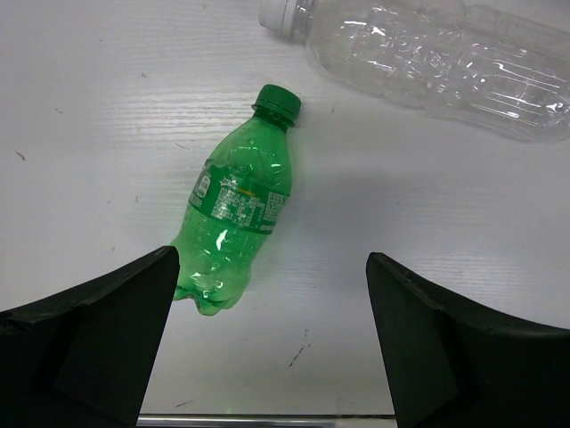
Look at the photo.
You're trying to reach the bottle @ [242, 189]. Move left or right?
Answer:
Left
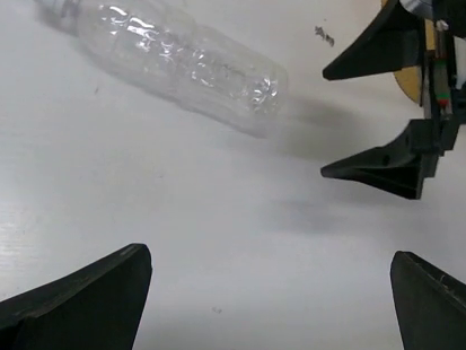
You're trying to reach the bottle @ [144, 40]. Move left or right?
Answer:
Left
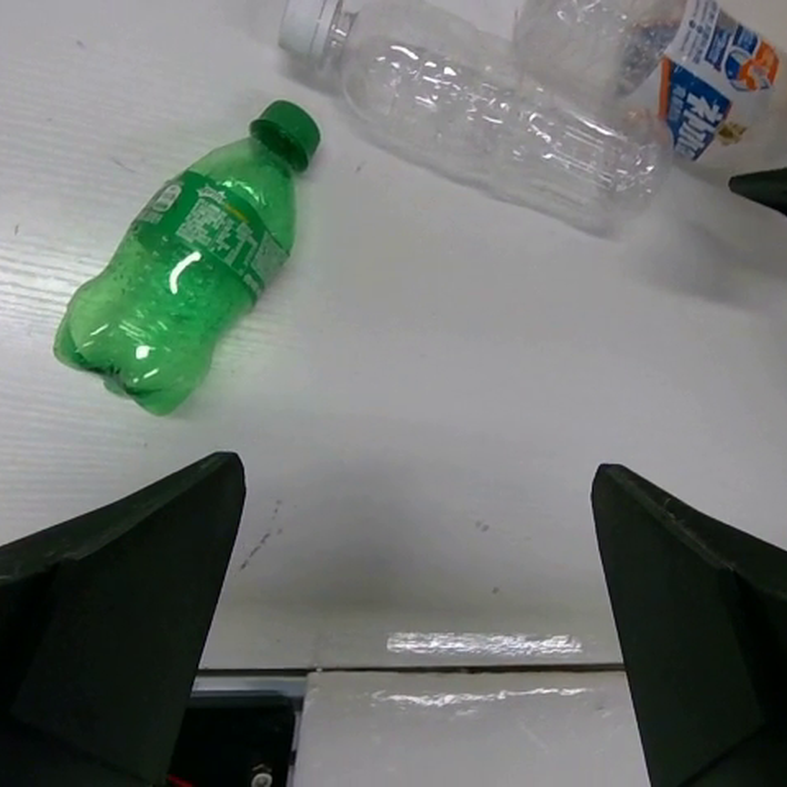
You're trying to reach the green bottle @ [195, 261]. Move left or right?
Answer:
Left
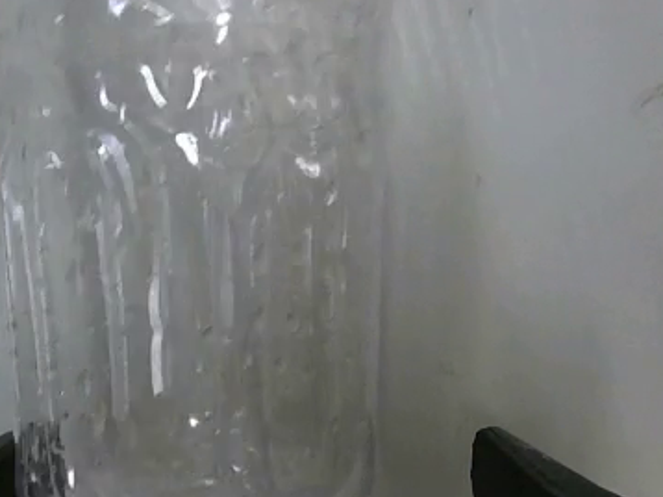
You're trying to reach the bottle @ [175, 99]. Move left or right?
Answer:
Left
